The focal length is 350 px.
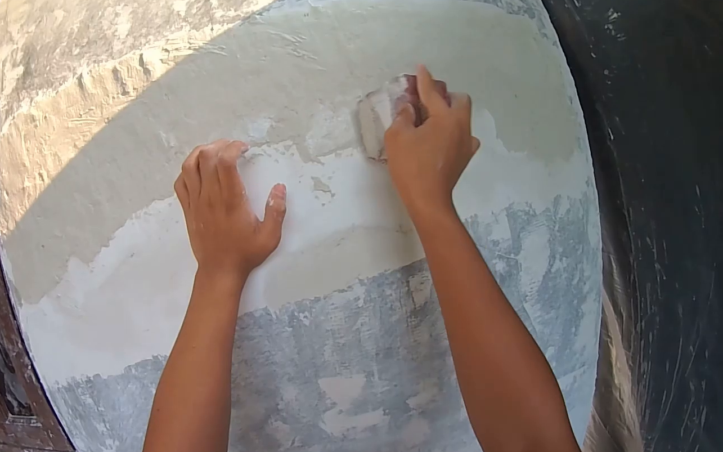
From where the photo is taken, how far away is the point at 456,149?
0.292 meters

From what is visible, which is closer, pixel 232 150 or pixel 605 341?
pixel 232 150

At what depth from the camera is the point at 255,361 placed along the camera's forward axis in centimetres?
36.7

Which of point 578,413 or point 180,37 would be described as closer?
point 180,37

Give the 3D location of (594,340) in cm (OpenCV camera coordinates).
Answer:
(41.1, 18.9, 47.7)

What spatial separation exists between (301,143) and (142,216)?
7.84 inches

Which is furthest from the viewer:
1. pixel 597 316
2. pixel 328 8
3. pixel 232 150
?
pixel 597 316

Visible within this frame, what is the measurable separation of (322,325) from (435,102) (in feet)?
0.873

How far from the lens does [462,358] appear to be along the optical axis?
0.262 metres

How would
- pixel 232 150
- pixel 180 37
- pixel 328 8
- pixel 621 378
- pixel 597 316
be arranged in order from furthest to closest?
pixel 621 378 > pixel 597 316 > pixel 328 8 > pixel 180 37 > pixel 232 150

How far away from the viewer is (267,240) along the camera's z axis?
0.316 m

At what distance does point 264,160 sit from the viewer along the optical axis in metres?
0.358

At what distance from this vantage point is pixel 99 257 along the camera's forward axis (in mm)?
318

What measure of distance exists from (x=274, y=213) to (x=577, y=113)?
0.469 m

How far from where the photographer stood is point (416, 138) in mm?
290

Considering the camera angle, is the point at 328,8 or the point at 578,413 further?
the point at 578,413

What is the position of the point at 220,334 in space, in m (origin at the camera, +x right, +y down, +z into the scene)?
(-0.121, 0.095, 0.272)

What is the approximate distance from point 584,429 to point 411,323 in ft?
1.609

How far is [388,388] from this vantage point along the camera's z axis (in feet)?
1.318

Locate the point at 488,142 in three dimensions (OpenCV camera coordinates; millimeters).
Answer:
(164, -107, 414)

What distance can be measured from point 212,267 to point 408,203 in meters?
0.193

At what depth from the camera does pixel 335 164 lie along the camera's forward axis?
0.376m

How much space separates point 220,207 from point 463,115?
0.800 ft
